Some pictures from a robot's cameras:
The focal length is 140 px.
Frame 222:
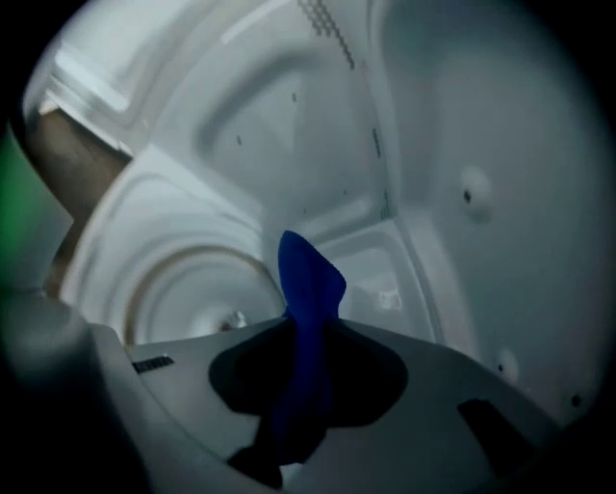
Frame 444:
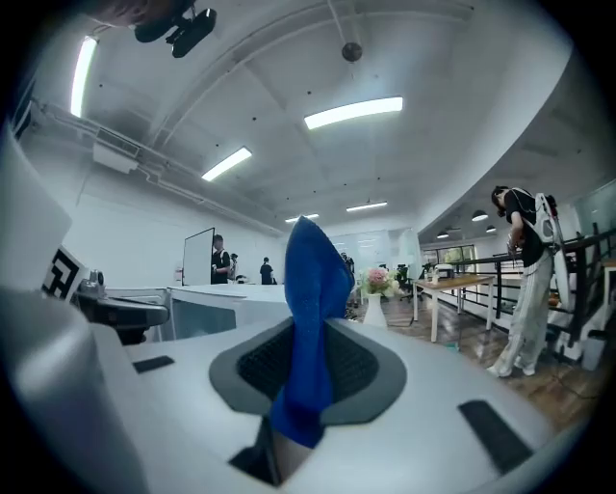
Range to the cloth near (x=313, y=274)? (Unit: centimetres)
Roughly 10.4cm.

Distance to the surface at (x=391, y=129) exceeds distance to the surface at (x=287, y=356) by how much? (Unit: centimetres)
About 221.9cm.

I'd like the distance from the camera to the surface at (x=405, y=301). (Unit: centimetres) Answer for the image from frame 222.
Depth: 18.9cm.

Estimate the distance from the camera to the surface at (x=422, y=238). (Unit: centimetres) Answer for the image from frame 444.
Roughly 465.3cm from the viewpoint.

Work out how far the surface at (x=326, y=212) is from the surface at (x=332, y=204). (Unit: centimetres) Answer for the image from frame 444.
It's about 40.8cm.

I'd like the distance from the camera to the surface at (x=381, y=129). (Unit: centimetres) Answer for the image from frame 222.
Roughly 10.0cm from the viewpoint.

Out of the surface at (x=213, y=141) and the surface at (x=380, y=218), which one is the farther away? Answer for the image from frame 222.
It would be the surface at (x=380, y=218).

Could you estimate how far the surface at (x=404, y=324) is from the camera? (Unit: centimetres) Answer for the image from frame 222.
18.1cm from the camera.

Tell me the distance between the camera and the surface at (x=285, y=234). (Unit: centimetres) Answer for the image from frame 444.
It's about 623.3cm away.

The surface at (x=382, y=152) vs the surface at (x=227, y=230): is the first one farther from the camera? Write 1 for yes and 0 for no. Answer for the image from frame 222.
0

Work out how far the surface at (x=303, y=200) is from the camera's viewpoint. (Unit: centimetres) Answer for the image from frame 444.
About 526.3cm.

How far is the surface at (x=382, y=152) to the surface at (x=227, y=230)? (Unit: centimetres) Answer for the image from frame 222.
18.0cm

